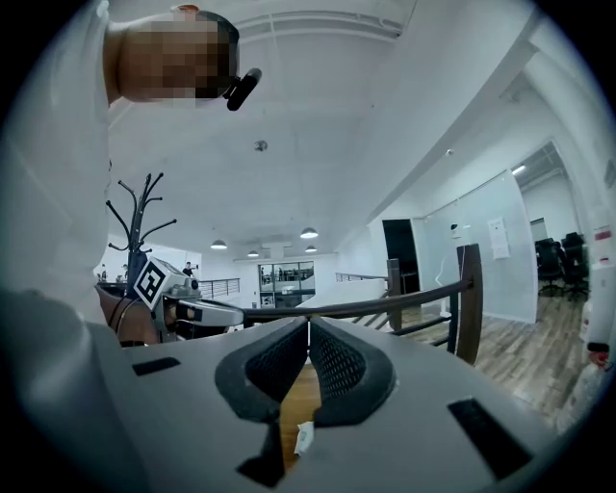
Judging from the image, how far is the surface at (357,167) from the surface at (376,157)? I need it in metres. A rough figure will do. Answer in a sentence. The distance of the surface at (357,167) from the surface at (376,157) is about 0.9 meters.
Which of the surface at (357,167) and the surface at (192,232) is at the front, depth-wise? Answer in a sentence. Between the surface at (192,232) and the surface at (357,167), the nearer to the camera turns out to be the surface at (357,167).
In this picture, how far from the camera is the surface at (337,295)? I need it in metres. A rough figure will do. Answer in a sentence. The surface at (337,295) has a depth from the camera of 2.2 meters.
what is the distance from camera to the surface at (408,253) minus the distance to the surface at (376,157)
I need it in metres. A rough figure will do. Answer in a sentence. With the surface at (376,157) set to zero depth, the surface at (408,253) sits at 1.5 meters.
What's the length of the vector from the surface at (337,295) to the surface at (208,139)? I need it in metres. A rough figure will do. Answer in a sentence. The segment joining the surface at (337,295) and the surface at (208,139) has a length of 3.6 meters.
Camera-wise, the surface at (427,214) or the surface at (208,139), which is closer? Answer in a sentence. The nearer to the camera, of the surface at (427,214) and the surface at (208,139), is the surface at (208,139).
